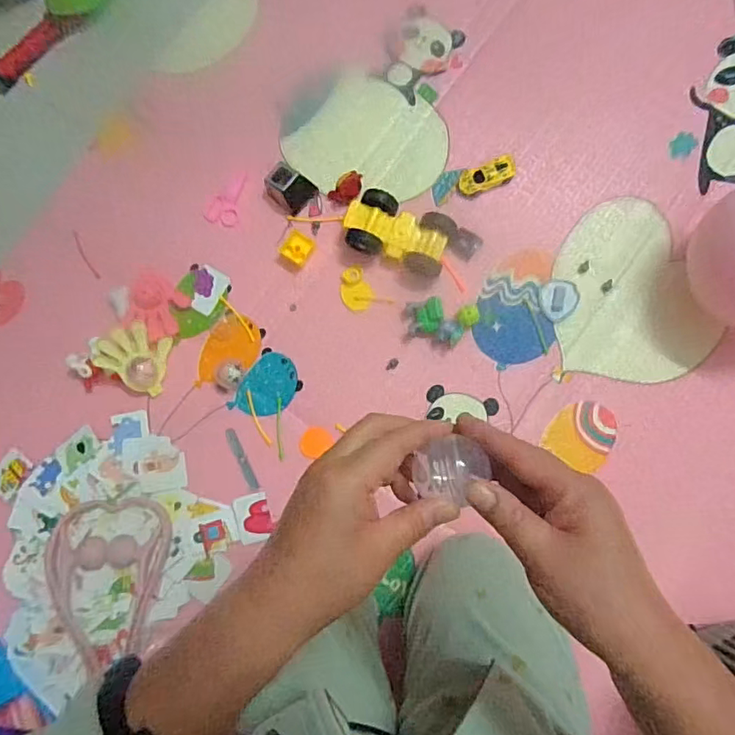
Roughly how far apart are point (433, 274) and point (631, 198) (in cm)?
30.8

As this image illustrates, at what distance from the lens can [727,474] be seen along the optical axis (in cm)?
73.0

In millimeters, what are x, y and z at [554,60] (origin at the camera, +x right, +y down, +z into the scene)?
(287, -471, 808)

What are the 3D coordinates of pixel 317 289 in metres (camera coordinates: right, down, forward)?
(-0.075, -0.117, 0.795)

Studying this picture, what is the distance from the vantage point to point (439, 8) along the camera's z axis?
836 millimetres

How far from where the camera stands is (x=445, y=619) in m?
0.572

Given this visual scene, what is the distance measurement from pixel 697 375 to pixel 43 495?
3.160 ft

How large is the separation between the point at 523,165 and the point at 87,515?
828 millimetres

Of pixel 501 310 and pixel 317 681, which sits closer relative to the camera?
pixel 317 681

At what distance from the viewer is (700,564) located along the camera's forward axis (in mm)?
711

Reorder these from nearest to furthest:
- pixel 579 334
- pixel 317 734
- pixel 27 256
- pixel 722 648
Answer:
1. pixel 317 734
2. pixel 722 648
3. pixel 579 334
4. pixel 27 256

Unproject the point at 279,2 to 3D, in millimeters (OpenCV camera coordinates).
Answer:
(-142, -590, 851)

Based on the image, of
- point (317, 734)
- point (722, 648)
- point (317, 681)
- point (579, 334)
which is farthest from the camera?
point (579, 334)

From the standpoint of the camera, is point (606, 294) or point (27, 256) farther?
point (27, 256)

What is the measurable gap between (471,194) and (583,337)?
0.876 ft

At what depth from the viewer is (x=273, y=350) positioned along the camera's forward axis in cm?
78.9

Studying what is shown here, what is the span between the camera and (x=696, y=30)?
786 mm

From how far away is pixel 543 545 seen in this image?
0.910ft

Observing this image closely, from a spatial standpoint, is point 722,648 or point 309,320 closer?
point 722,648

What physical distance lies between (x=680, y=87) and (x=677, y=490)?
1.931ft

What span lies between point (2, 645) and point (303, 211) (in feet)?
2.577

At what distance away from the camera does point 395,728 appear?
1.798 feet

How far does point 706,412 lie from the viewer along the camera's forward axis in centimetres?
73.8
